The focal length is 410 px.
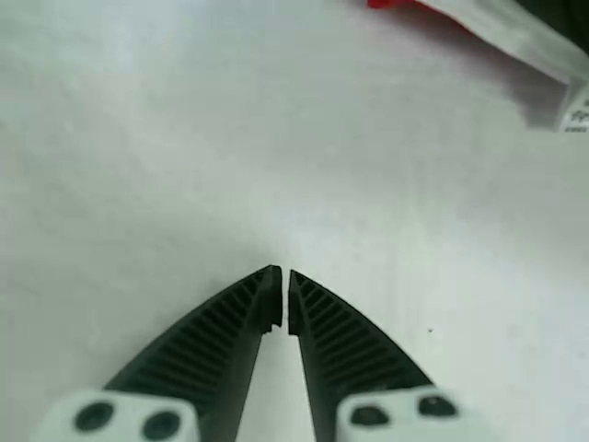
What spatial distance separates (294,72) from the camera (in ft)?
0.434

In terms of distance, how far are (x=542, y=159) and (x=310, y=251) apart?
3.34 inches

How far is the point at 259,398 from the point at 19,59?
12.5 cm

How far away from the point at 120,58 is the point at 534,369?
16.7cm

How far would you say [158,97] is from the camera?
12.7 centimetres

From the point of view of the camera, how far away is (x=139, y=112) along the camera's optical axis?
0.127m

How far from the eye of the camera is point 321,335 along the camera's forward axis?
9.7 cm

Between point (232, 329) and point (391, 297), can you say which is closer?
point (232, 329)

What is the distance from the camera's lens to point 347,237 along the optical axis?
0.134 m

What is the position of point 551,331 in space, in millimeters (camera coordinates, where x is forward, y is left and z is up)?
(141, -84, -38)

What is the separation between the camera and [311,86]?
0.436 ft

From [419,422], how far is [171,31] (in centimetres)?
12.4

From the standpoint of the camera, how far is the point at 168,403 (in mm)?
73

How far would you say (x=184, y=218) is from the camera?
12.8 centimetres

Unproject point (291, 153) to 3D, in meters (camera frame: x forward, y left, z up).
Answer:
(0.132, 0.004, 0.022)

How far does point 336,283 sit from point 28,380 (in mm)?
96

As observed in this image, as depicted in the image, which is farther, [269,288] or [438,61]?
[438,61]

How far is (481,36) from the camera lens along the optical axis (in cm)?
11.5

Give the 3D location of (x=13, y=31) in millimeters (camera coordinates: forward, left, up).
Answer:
(123, 86, 56)

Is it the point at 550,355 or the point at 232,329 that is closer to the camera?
the point at 232,329

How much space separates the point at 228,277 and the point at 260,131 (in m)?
0.047
